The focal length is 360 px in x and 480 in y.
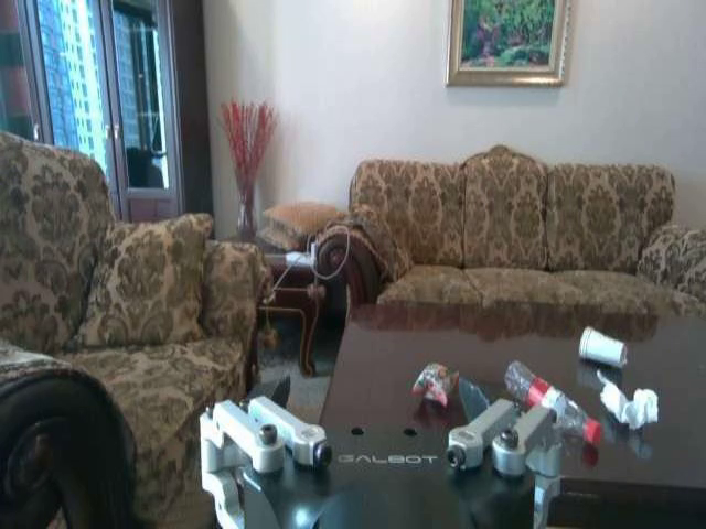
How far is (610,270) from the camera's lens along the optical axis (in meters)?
2.273

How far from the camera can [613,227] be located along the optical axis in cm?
227.0

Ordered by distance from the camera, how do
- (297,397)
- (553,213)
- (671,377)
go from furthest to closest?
(553,213) → (297,397) → (671,377)

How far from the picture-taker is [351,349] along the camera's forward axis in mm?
1095

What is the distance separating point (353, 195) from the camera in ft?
8.163

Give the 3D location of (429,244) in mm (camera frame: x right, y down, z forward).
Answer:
(483, -104, 2393)

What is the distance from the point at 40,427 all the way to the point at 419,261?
6.703 feet

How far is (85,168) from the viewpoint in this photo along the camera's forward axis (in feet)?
4.704

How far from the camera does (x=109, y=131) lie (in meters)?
2.478

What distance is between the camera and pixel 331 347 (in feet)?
7.133

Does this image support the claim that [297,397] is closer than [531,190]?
Yes

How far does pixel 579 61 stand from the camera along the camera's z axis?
2502 mm

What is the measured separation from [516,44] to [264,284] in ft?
7.266

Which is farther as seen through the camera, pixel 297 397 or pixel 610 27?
pixel 610 27

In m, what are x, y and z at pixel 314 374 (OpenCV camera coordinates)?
(-0.247, 0.479, 2.089)

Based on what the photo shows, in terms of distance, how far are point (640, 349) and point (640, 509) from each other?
0.623 meters

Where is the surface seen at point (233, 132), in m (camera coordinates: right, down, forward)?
(-0.892, -0.712, 2.574)

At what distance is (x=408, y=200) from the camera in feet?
7.928

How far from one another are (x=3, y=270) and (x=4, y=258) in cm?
3.0

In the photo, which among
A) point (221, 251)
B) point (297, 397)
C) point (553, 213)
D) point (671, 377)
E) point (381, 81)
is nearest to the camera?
point (671, 377)

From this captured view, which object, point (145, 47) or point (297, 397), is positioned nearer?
point (297, 397)

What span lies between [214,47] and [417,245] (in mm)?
1925

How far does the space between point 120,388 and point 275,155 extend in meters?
2.017
